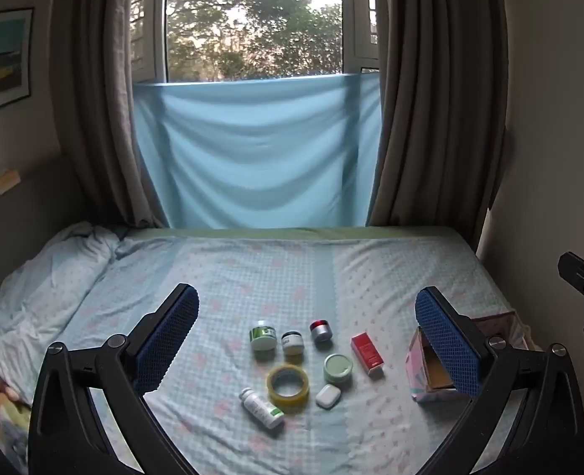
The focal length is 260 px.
Is the point at 284,100 farther from the camera than the point at 179,394, or is it the other way around?
A: the point at 284,100 B: the point at 179,394
Answer: A
Could you estimate how far the point at 369,421 is from the camera?
A: 17.7in B: 38.6in
Answer: A
How far is the point at 482,126 from me, looking through this camera?
A: 30.2in B: 46.5in
Answer: A
How much distance separates the camera from the point at 304,95?
A: 38.7in B: 26.8in C: 55.9in D: 80.7in
Answer: A
What depth does the camera see the point at 294,243 at?
A: 125.7in B: 57.3in C: 38.7in D: 84.9in
Answer: C
